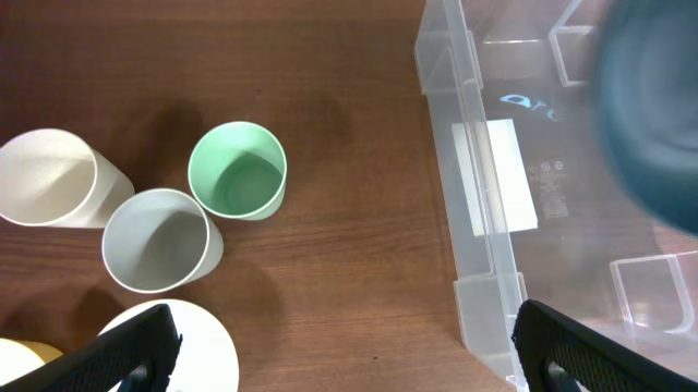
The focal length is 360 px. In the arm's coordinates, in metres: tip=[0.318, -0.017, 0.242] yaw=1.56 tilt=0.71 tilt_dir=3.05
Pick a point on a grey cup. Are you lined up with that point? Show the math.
Grey cup: pixel (160, 240)
Where the gripper would land if it went straight down: (330, 298)
Error right in the picture ~ -0.159 m
Error up in the picture ~ 0.050 m
Picture right, in the arm's axes = (cos(yaw), sin(yaw)) = (cos(1.56), sin(1.56)) = (0.011, 1.000)
Picture up, in the arm's axes = (-sin(yaw), cos(yaw)) = (-1.000, 0.011)
Move = error right * picture right + error up * picture up = -0.159 * (0.011, 1.000) + 0.050 * (-1.000, 0.011) = (-0.052, -0.158) m
Goal = tip + move = (0.318, -0.017) + (-0.052, -0.158) = (0.266, -0.175) m
Length of the move = sqrt((-0.052)**2 + (-0.158)**2) = 0.166 m
Lined up (within 0.02 m)? 0.166 >= 0.02, so no
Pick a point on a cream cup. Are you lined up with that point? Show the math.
Cream cup: pixel (49, 178)
Where the gripper would land if it went straight down: (330, 298)
Error right in the picture ~ -0.246 m
Error up in the picture ~ 0.097 m
Picture right, in the arm's axes = (cos(yaw), sin(yaw)) = (cos(1.56), sin(1.56)) = (0.011, 1.000)
Picture up, in the arm's axes = (-sin(yaw), cos(yaw)) = (-1.000, 0.011)
Move = error right * picture right + error up * picture up = -0.246 * (0.011, 1.000) + 0.097 * (-1.000, 0.011) = (-0.100, -0.245) m
Goal = tip + move = (0.318, -0.017) + (-0.100, -0.245) = (0.218, -0.262) m
Length of the move = sqrt((-0.100)**2 + (-0.245)**2) = 0.265 m
Lined up (within 0.02 m)? 0.265 >= 0.02, so no
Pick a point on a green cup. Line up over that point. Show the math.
Green cup: pixel (237, 172)
Where the gripper would land if it went straight down: (330, 298)
Error right in the picture ~ -0.096 m
Error up in the picture ~ 0.120 m
Picture right, in the arm's axes = (cos(yaw), sin(yaw)) = (cos(1.56), sin(1.56)) = (0.011, 1.000)
Picture up, in the arm's axes = (-sin(yaw), cos(yaw)) = (-1.000, 0.011)
Move = error right * picture right + error up * picture up = -0.096 * (0.011, 1.000) + 0.120 * (-1.000, 0.011) = (-0.121, -0.095) m
Goal = tip + move = (0.318, -0.017) + (-0.121, -0.095) = (0.197, -0.112) m
Length of the move = sqrt((-0.121)**2 + (-0.095)**2) = 0.154 m
Lined up already (within 0.02 m)? 0.154 >= 0.02, so no
